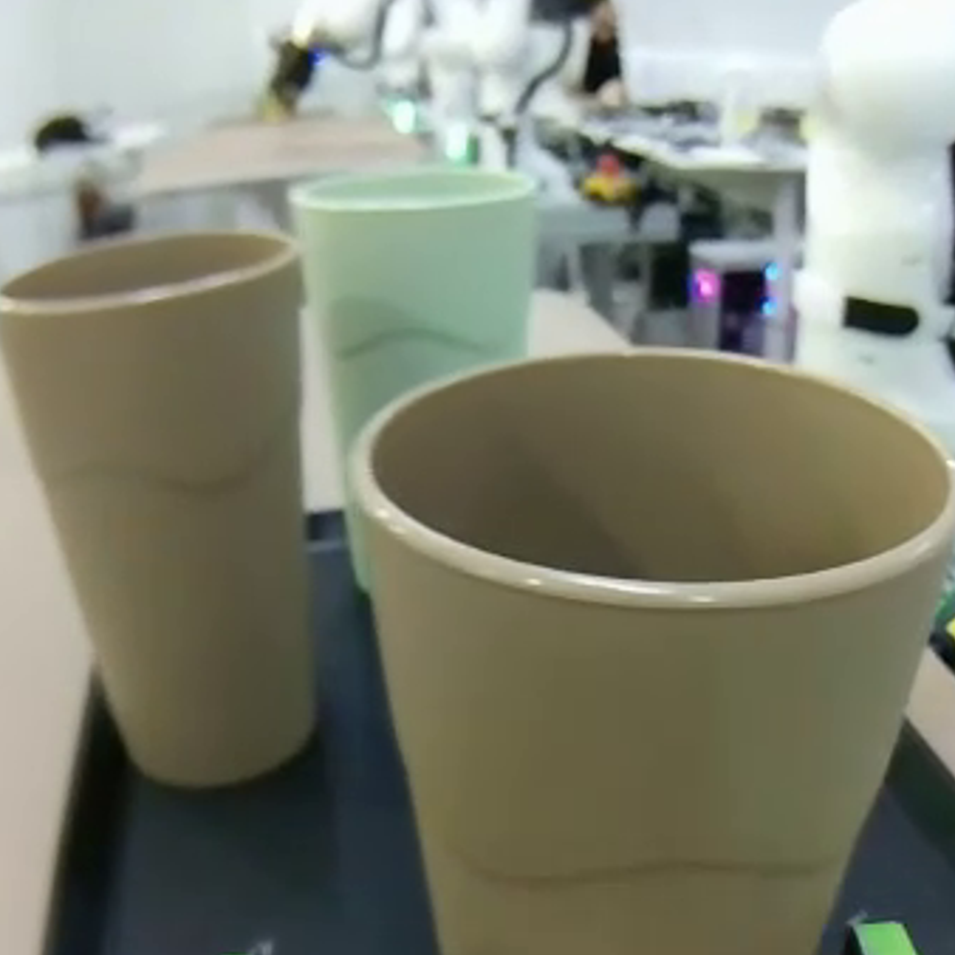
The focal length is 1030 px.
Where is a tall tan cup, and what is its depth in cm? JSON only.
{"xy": [750, 614], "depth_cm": 10.8}
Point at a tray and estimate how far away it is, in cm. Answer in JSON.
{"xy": [298, 860], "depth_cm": 29.1}
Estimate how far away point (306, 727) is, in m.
0.33
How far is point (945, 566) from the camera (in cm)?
12.5
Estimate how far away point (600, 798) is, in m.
0.12
